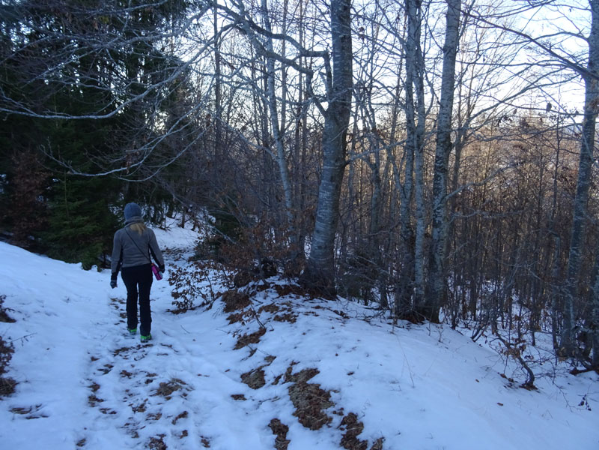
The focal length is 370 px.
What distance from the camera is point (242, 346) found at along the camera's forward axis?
5.29m

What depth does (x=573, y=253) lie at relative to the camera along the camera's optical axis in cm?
821

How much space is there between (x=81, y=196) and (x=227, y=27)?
28.8 ft

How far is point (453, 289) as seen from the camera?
42.0 feet

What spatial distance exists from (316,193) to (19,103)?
7.45 meters

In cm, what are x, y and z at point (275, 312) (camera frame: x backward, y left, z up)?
(-610, 40, -143)

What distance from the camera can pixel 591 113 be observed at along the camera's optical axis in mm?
5113

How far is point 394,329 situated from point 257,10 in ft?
19.5

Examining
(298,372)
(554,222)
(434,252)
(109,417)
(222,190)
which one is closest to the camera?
(109,417)

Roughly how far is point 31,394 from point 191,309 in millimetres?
4175

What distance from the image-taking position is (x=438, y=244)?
6668mm

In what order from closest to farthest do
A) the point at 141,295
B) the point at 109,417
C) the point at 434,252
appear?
the point at 109,417 < the point at 141,295 < the point at 434,252

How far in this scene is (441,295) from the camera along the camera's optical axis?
6.72 m

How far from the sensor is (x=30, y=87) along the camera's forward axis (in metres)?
12.0

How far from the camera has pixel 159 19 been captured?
7352 mm

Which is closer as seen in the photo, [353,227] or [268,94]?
[268,94]

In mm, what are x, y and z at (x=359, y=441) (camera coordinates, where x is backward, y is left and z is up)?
(-2973, -474, -1722)

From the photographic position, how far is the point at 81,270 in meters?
10.0

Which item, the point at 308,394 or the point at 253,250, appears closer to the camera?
the point at 308,394

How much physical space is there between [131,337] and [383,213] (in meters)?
12.9

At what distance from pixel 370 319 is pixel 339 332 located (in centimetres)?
142

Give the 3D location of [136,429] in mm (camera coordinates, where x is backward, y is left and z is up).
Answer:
(-3207, 1400, -1755)

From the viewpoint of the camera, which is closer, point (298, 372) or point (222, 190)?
point (298, 372)
